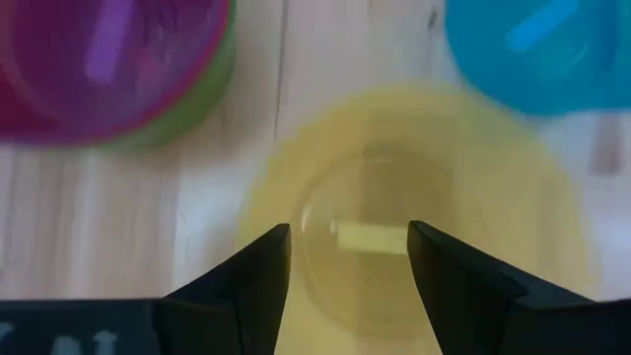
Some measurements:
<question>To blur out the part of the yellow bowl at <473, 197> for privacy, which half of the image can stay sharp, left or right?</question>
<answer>left</answer>
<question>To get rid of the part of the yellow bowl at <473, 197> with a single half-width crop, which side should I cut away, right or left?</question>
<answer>right</answer>
